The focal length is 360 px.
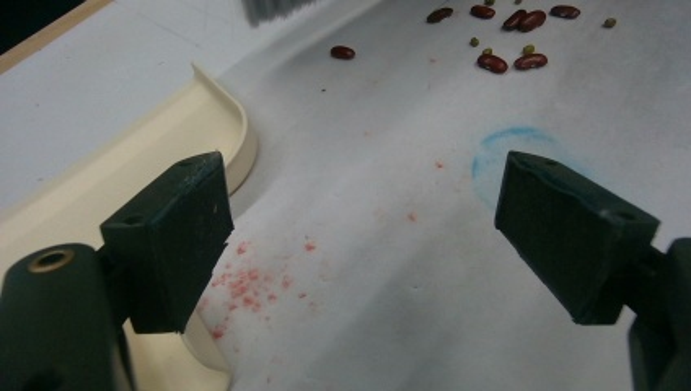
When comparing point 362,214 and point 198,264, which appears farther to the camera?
point 362,214

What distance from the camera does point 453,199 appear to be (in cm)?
15.2

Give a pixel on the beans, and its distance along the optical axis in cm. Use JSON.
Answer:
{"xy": [494, 64], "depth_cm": 18.3}

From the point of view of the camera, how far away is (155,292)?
6.9 cm

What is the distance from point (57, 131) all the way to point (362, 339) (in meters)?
0.25

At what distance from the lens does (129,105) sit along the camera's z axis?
9.46 inches

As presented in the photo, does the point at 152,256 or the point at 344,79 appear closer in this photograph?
the point at 152,256

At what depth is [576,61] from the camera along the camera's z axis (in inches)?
6.94

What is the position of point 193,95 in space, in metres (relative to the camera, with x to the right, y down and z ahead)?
(-0.096, -0.063, 0.221)

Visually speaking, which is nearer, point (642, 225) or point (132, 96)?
point (642, 225)

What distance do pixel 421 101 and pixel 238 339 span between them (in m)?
0.14

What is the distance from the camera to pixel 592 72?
17.1 centimetres

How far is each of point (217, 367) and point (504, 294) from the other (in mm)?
110

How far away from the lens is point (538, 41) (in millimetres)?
189

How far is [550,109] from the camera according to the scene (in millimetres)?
165

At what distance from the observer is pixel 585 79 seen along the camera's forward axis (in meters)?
0.17

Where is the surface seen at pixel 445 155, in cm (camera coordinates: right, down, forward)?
(4.6, -1.9, 16.4)

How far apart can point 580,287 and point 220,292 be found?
0.13m
